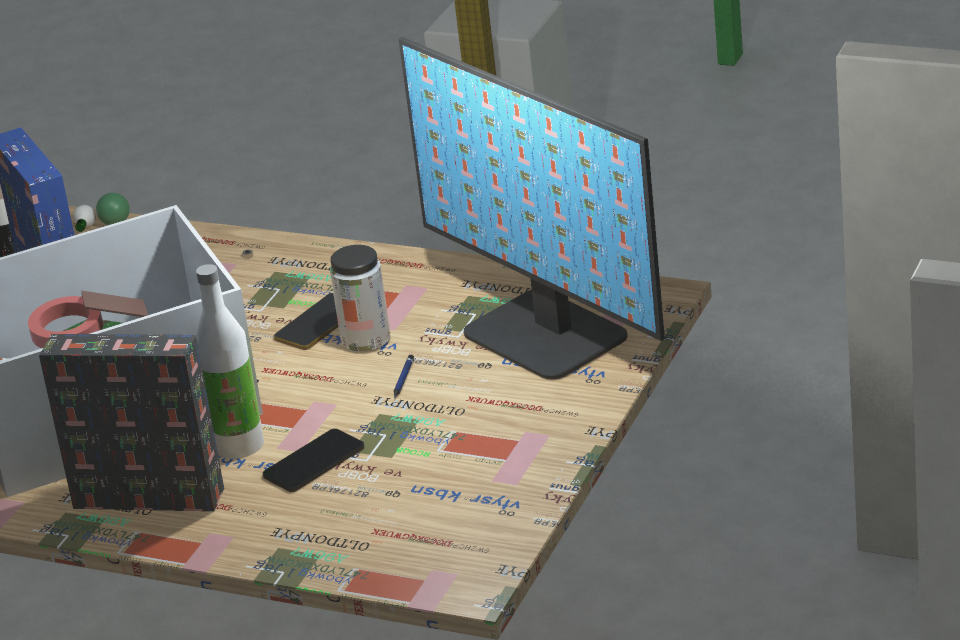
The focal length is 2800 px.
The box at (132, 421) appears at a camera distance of 3.93 meters.
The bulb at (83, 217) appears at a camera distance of 4.72 meters.
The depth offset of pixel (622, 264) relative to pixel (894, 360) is -0.66 meters.
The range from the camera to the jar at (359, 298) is 4.26 meters.
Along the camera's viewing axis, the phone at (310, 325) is 4.38 meters out.
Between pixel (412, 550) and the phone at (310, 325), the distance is 0.63 meters.
